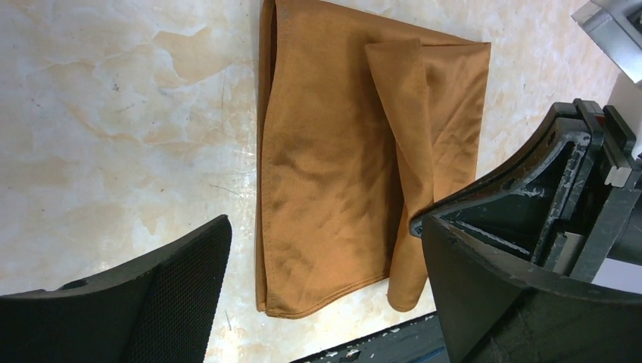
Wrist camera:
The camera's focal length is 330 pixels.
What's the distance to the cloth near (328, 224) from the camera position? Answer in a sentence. The camera depth at the cloth near (328, 224) is 28.1 centimeters.
